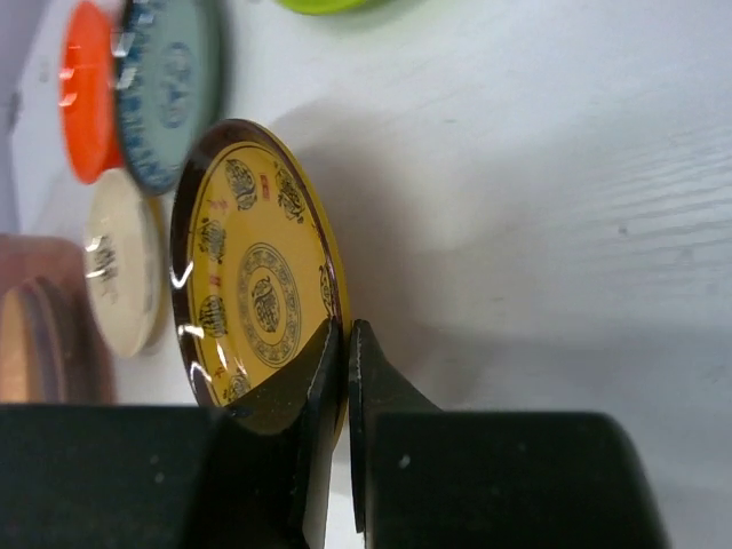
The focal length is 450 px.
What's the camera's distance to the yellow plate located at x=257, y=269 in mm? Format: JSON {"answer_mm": 198}
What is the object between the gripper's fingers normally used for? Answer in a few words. Serving or holding food
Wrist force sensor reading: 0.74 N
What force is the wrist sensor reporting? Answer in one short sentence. The wrist sensor is reporting a force of 0.74 N.
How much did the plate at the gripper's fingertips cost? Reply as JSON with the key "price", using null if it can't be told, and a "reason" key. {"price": null, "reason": "The photo doesn't show what the plate cost."}
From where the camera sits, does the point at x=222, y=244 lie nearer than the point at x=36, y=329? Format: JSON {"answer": true}
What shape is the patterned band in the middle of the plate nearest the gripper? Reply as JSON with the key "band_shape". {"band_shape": "ring"}
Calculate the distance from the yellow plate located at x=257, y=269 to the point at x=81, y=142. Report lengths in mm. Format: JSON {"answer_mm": 327}
